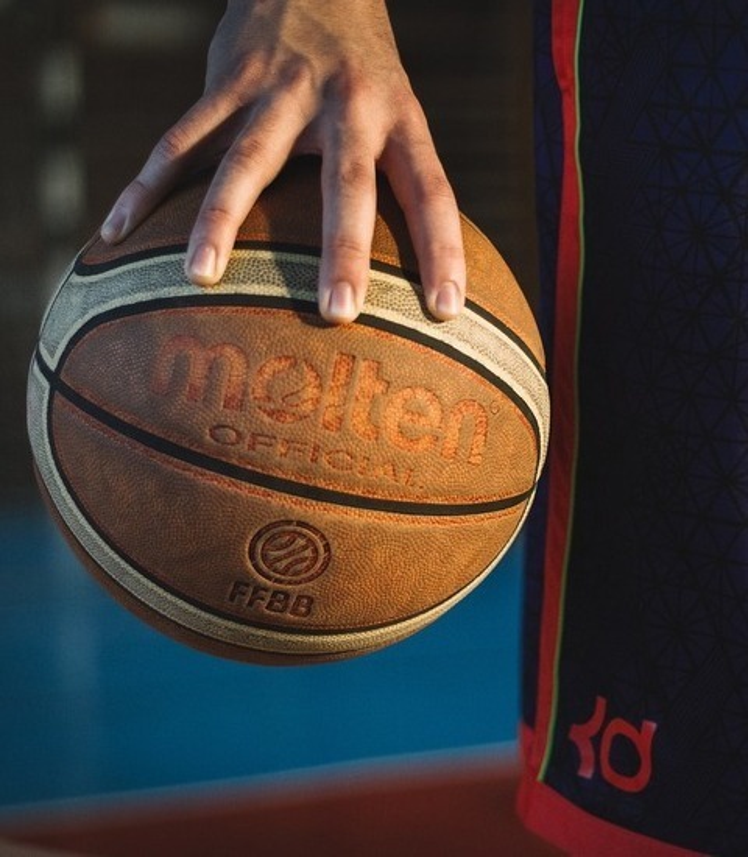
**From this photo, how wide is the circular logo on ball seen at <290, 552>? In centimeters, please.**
Around 3.7 cm across.

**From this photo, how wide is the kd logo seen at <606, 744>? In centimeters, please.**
Around 4.5 cm across.

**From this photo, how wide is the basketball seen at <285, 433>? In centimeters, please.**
Around 23.5 cm across.

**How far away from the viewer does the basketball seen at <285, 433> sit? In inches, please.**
It's 41.3 in away.

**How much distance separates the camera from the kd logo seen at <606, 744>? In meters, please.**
1.189 m or so.

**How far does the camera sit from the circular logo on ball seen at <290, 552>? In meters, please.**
Roughly 1.065 m.

